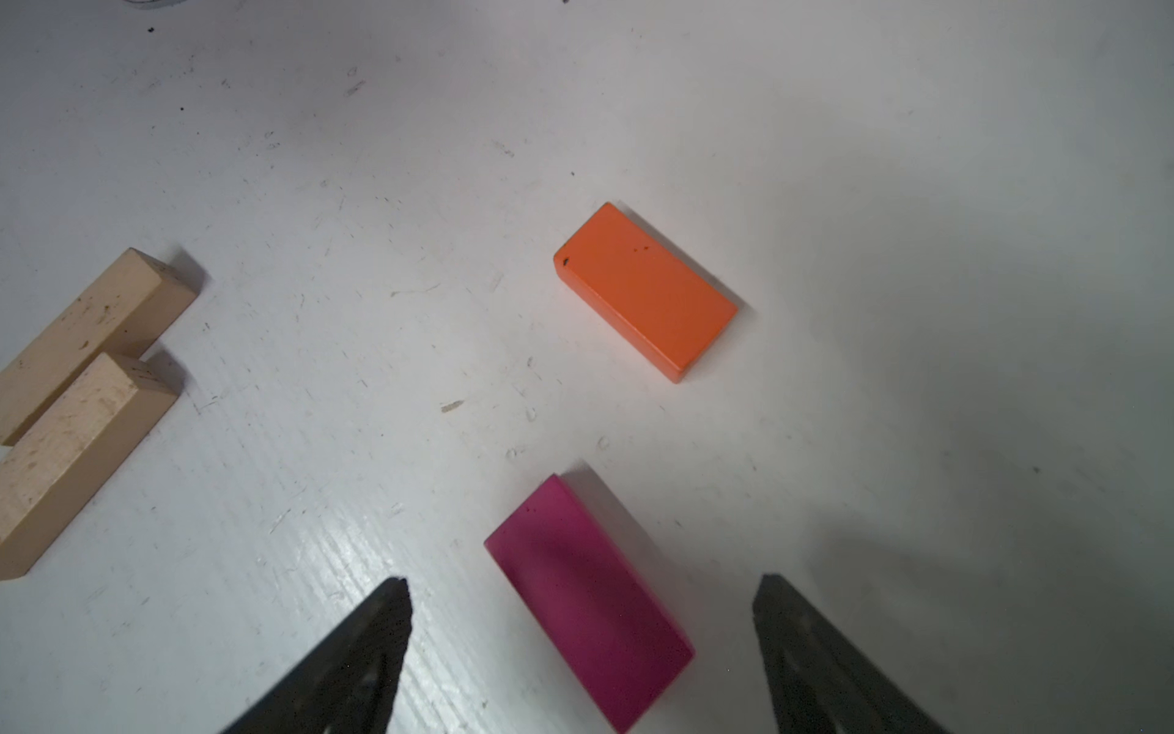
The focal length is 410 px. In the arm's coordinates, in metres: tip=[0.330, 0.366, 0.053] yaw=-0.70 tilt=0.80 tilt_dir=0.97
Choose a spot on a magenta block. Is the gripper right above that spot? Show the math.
Magenta block: at (588, 601)
Going straight down, the gripper lands at: (594, 581)
Offset right in the picture ≈ -0.003 m
Offset up in the picture ≈ -0.005 m
Picture right, in the arm's axes = (cos(yaw), sin(yaw)) = (cos(-0.70), sin(-0.70)) = (0.765, -0.644)
Picture up, in the arm's axes = (-sin(yaw), cos(yaw)) = (0.644, 0.765)
Move = offset right × picture right + offset up × picture up = -0.003 × (0.765, -0.644) + (-0.005) × (0.644, 0.765) = (-0.006, -0.002) m
Goal = tip + move = (0.330, 0.366) + (-0.006, -0.002) = (0.324, 0.364) m
Distance to move = √((-0.006)² + (-0.002)²) = 0.006 m
Lined up (within 0.02 m)? 0.006 < 0.02, so yes
